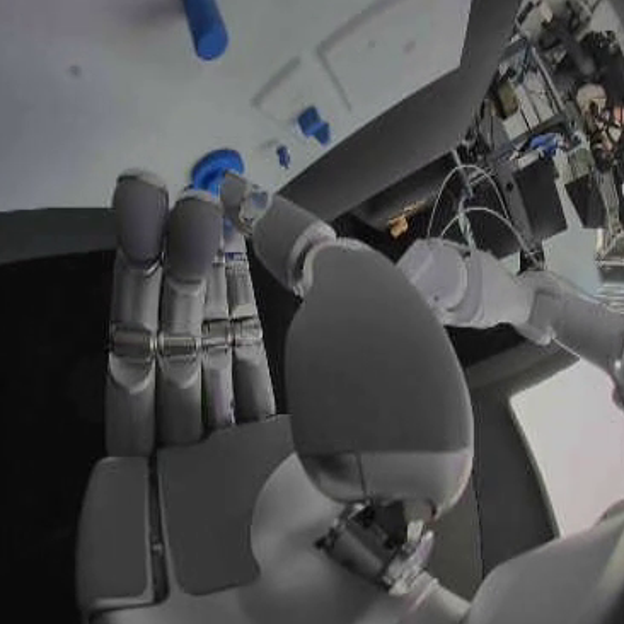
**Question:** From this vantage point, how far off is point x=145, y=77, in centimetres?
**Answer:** 8.9 cm

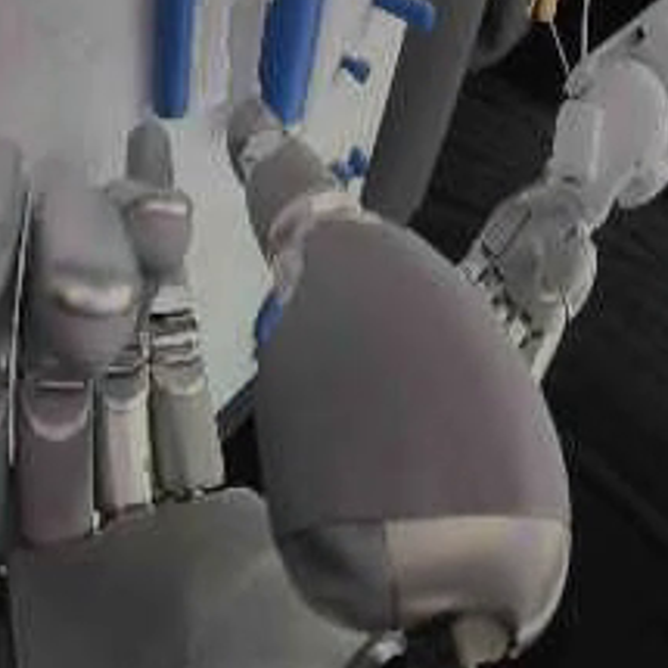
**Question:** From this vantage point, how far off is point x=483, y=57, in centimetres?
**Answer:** 119.8 cm

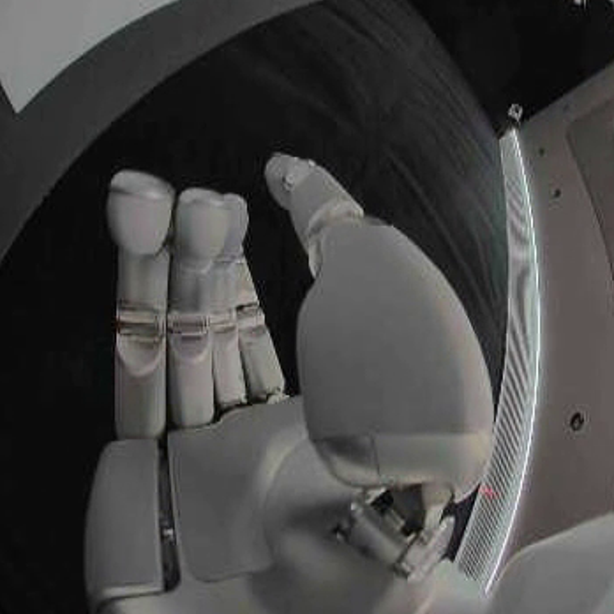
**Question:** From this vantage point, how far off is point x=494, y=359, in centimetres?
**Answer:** 119.8 cm

